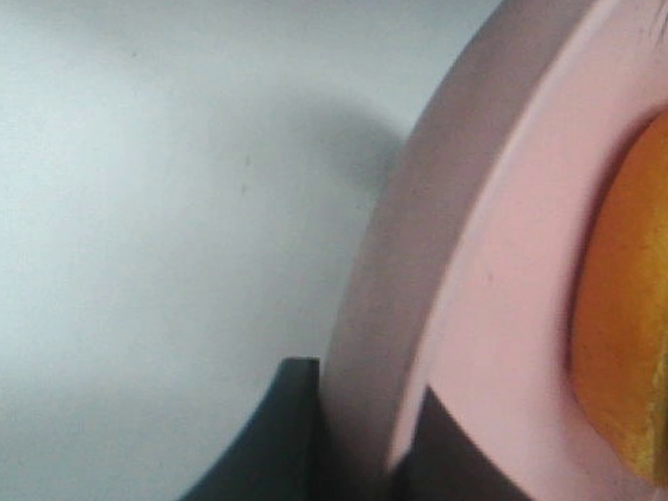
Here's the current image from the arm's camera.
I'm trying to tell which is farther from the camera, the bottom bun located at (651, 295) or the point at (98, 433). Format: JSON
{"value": "point at (98, 433)"}
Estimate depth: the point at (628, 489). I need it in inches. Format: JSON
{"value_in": 7}
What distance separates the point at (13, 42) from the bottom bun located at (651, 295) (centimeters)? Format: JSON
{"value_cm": 17}
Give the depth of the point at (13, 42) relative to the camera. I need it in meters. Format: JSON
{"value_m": 0.19}
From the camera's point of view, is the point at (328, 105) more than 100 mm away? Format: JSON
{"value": true}
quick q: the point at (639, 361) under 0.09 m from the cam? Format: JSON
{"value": false}
